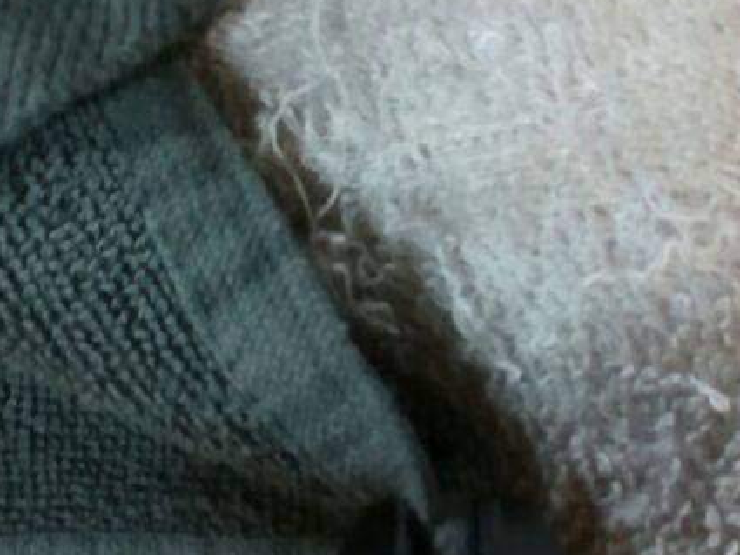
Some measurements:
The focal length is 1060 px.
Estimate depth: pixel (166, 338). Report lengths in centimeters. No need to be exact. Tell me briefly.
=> Around 14 cm.
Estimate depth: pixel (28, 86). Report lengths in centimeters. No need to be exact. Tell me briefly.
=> Around 14 cm.
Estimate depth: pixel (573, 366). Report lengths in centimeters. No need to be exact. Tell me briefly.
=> Around 12 cm.
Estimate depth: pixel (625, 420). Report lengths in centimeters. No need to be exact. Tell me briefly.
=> Around 12 cm.
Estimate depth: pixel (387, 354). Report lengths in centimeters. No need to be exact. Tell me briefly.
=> Around 13 cm.
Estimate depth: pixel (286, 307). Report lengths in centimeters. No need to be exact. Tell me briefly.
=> Around 13 cm.
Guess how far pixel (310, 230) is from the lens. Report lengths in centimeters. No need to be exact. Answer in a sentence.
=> It's about 13 cm away.
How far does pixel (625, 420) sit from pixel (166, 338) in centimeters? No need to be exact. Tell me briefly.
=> About 6 cm, straight-line.
